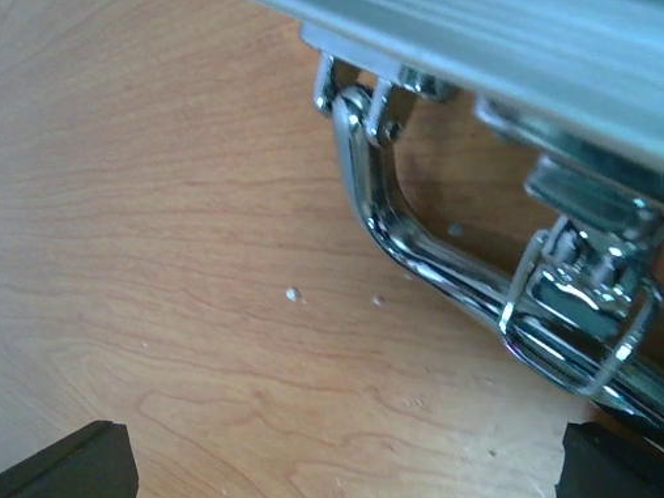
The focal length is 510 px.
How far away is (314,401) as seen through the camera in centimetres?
14.5

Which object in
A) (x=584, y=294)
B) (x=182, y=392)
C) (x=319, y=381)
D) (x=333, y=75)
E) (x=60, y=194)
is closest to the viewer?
(x=584, y=294)

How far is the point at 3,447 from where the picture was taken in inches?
14.76

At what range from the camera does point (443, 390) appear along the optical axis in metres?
0.115

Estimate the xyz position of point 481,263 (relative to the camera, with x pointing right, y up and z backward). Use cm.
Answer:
(3.0, -0.3, -10.2)

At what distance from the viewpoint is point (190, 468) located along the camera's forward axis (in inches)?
7.64

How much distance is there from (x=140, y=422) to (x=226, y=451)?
0.064 metres

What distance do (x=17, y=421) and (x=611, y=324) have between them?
39.0 centimetres

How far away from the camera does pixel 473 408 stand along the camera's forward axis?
0.110 metres

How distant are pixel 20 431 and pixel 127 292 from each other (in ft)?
0.674

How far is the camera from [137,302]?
21.4cm

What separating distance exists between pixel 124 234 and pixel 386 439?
0.147 m

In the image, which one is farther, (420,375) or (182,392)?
(182,392)

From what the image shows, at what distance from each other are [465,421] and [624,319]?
0.159 ft

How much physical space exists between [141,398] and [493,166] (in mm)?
180

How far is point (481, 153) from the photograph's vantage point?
0.106 m

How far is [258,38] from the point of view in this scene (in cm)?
15.2

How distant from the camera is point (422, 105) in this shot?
4.53 inches

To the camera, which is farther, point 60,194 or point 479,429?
point 60,194

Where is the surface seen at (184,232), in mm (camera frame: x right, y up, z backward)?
(-53, 6, -186)

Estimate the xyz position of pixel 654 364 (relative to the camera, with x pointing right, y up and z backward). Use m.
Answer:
(0.054, -0.019, -0.083)

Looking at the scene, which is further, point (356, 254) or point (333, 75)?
point (356, 254)

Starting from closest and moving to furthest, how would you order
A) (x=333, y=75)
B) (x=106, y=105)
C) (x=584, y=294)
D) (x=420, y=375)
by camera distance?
(x=584, y=294), (x=333, y=75), (x=420, y=375), (x=106, y=105)
